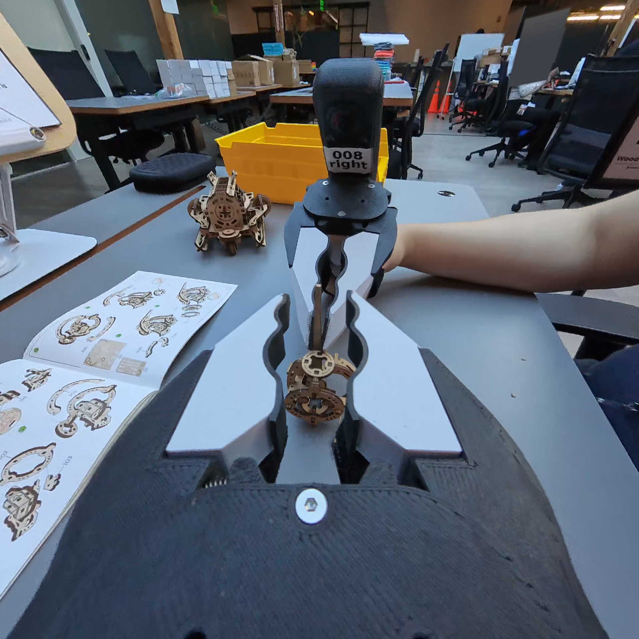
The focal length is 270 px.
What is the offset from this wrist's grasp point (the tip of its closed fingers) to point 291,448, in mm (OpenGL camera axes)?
(-19, -105, -36)

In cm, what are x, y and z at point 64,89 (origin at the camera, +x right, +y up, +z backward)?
(-195.9, 176.7, -205.8)

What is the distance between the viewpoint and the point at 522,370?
0.239 m

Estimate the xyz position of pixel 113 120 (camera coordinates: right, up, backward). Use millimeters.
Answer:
(-1427, 1381, -1859)

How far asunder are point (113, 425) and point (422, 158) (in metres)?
4.540

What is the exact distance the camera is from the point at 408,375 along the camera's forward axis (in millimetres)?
83

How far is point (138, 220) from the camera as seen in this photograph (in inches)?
18.25

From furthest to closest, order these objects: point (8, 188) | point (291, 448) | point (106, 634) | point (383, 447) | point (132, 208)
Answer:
1. point (132, 208)
2. point (8, 188)
3. point (291, 448)
4. point (383, 447)
5. point (106, 634)

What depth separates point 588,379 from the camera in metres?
0.305

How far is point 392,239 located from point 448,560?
0.646ft

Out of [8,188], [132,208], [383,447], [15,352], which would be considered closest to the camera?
[383,447]

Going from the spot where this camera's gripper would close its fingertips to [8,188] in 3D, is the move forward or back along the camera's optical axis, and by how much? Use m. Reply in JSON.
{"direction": "forward", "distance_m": 0.176}

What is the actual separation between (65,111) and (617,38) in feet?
24.026

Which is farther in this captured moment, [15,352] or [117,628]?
[15,352]

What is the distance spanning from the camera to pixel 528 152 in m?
3.146

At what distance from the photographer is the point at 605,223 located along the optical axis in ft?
0.909

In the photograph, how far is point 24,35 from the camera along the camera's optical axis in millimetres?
3062

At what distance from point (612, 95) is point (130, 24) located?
605.5 cm

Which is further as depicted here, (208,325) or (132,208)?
(132,208)

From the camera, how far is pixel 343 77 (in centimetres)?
16.2

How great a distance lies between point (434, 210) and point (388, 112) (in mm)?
1303

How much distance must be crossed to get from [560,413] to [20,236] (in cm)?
69.8

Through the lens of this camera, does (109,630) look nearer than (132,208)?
Yes

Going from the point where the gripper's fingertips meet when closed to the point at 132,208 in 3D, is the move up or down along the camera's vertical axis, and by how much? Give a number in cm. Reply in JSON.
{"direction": "up", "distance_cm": 19.4}

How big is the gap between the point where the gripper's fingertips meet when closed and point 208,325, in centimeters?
17.0

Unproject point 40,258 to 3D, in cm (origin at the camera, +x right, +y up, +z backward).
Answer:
(-37.8, 8.3, -36.3)

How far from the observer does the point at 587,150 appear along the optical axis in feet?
6.392
